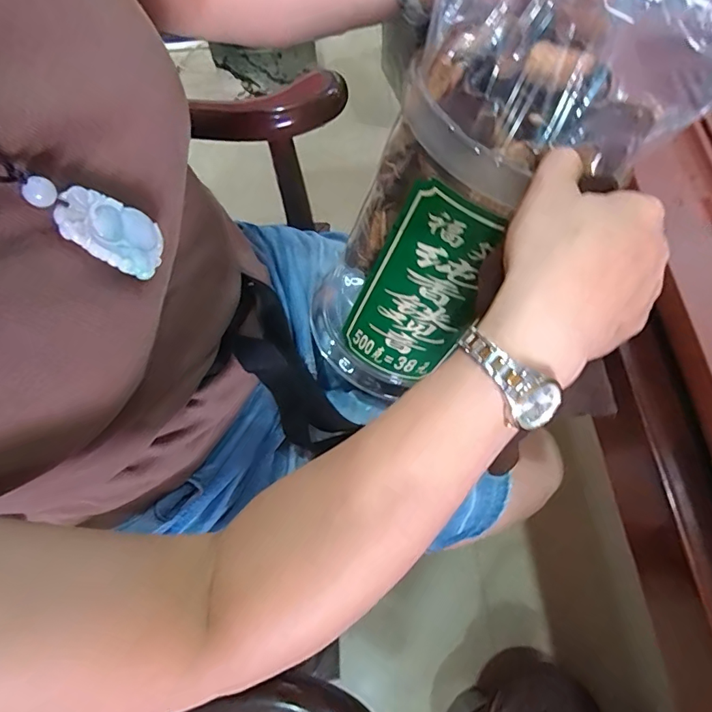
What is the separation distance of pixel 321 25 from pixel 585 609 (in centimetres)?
109.1

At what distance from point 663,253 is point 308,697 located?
13.55 inches

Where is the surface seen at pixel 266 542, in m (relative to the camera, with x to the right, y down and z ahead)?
(-0.040, 0.083, 0.207)

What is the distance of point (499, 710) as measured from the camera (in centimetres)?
71.8

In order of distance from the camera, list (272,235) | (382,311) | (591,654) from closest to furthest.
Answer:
(382,311), (272,235), (591,654)

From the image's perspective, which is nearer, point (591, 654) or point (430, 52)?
point (430, 52)

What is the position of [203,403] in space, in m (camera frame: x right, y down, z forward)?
(-0.118, 0.037, 0.362)

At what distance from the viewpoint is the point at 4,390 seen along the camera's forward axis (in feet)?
0.56

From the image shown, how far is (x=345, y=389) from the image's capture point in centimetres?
44.8

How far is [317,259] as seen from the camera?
0.52 meters

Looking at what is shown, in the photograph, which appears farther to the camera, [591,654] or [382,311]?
[591,654]

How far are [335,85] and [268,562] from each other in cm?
49.0

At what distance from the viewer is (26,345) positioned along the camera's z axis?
0.575 ft

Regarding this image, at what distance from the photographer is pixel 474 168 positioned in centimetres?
27.0

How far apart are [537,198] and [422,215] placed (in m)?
0.09

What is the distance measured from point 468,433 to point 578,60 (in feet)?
0.78

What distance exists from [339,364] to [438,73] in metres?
0.26

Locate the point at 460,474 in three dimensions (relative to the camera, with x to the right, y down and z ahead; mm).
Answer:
(46, 52, 205)

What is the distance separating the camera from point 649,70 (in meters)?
0.29

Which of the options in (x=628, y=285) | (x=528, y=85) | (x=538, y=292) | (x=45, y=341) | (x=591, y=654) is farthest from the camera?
(x=591, y=654)

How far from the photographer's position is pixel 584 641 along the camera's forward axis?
92.5 centimetres

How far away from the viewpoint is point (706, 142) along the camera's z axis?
15.74 inches
